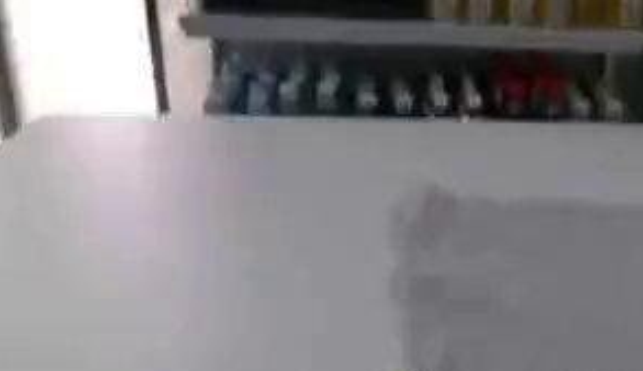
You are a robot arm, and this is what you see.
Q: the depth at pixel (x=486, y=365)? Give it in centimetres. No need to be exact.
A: 34 cm
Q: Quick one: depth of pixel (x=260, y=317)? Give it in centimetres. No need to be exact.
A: 39 cm
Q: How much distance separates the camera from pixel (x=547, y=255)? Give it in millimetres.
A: 435 mm
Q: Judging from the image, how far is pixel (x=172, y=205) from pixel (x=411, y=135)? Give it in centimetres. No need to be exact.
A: 22 cm
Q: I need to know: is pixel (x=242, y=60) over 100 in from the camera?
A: no
